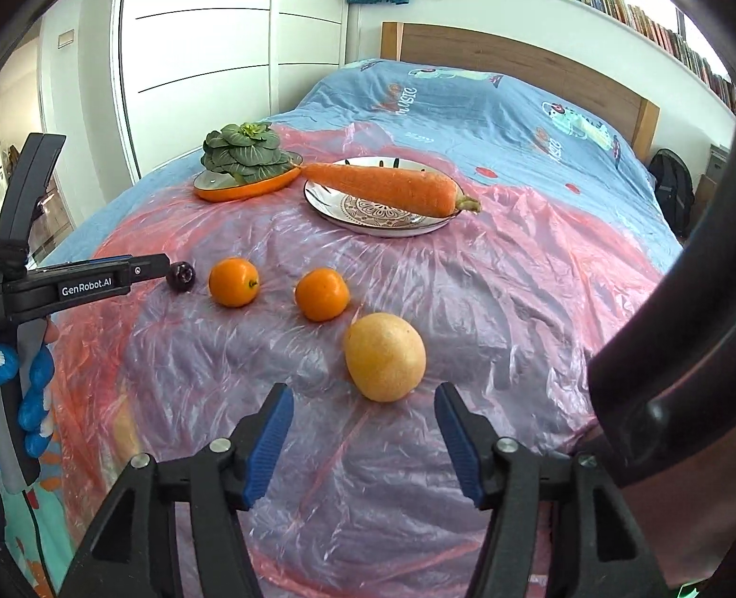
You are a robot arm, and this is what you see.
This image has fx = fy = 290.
[request] Can you tell me whether the spot at [585, 362] or the spot at [287, 185] is closer to the camera?
[reply] The spot at [585, 362]
[request] What distance separates the spot at [432, 300] from the camera?
[reply] About 8.4 inches
[request] How far does the camera sit from the spot at [279, 81]?
[reply] About 41.0 inches
[request] Camera distance of the spot at [517, 292]?
[reply] About 8.6 inches
[request] How far is it from the spot at [279, 81] over to the spot at [424, 264]?
[reply] About 53.4 inches
[request] Could you estimate how far the spot at [550, 307] is from the camera?
[reply] About 8.1 inches
[request] What's the spatial distance between the spot at [585, 362] and the spot at [287, 185]?
[reply] About 15.9 inches
[request] Looking at this photo, what's the depth of the spot at [424, 264]?
[reply] About 9.7 inches
